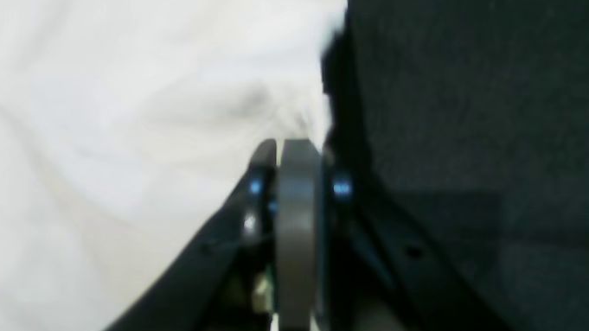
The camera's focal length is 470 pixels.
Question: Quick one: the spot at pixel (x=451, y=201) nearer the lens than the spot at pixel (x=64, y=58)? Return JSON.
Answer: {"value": true}

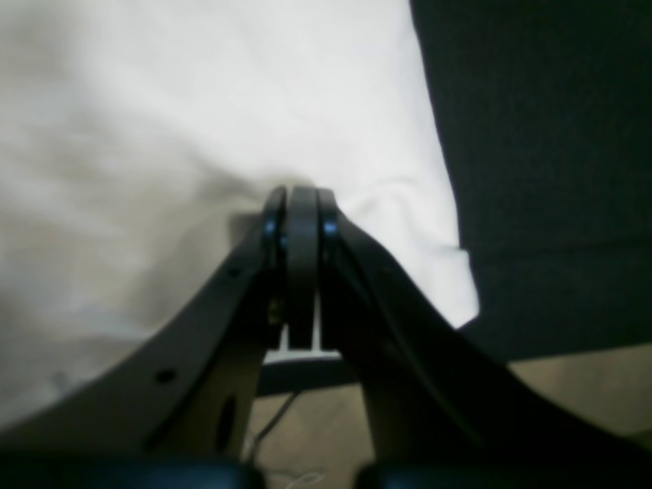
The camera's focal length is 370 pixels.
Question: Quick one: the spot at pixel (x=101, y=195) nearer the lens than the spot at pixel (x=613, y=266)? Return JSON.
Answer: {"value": true}

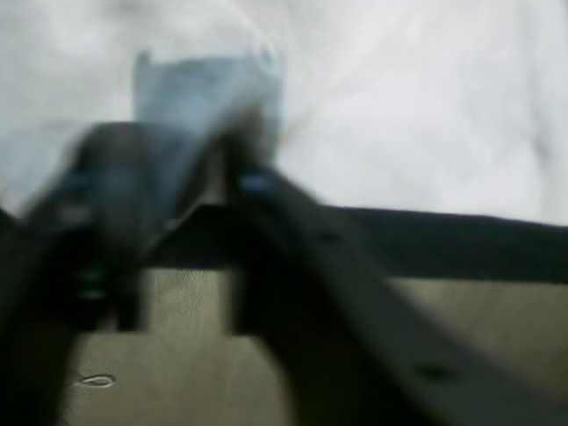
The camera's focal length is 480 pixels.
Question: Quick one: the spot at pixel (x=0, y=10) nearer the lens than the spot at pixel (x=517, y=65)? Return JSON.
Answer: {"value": true}

